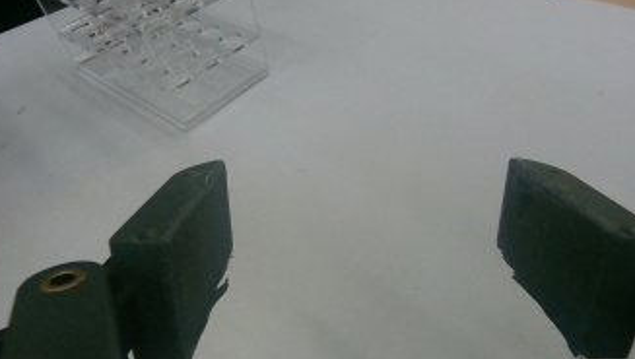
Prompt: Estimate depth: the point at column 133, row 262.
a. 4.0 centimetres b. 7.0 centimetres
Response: b.

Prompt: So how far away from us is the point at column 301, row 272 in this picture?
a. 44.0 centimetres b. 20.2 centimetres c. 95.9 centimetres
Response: b.

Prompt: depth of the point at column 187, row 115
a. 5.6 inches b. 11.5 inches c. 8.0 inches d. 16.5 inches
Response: b.

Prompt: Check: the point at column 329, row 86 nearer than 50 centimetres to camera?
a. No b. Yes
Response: b.

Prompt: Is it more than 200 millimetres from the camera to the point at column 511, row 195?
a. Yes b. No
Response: b.

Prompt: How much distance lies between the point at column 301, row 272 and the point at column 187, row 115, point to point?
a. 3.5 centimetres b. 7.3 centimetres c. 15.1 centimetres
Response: c.

